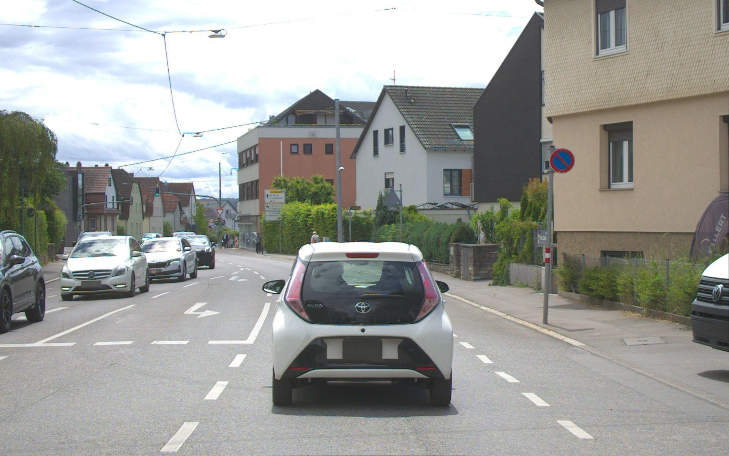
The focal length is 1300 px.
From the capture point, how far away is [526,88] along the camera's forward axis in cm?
5486

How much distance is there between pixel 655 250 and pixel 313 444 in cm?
1790

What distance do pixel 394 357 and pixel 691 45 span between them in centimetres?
1564

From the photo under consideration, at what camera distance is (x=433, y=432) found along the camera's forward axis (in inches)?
392

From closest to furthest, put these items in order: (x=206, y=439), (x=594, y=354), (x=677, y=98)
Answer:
(x=206, y=439), (x=594, y=354), (x=677, y=98)

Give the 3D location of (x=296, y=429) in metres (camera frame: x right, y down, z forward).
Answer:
(-0.51, 1.58, 10.07)

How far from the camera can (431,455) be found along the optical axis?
8889 mm

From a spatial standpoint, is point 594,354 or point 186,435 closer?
point 186,435

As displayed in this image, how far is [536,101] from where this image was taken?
54.3 m

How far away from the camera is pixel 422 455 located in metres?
8.93

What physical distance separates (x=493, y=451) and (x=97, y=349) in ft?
31.1

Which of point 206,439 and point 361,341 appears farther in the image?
point 361,341

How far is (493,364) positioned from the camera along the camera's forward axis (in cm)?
1564

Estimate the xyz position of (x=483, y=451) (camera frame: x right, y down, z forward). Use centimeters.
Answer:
(84, 156, 895)

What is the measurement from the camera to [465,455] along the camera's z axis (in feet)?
28.4

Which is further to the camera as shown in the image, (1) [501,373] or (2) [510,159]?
(2) [510,159]

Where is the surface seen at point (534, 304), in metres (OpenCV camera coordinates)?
(3.69, 1.73, 27.89)

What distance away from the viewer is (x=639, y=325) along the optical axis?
20538mm

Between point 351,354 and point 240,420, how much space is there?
1091 millimetres

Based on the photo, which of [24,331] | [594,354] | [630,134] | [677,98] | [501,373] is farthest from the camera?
[630,134]

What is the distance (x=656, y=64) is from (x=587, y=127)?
2.86 metres

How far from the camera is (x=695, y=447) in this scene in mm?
9355

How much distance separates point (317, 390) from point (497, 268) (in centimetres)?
3043
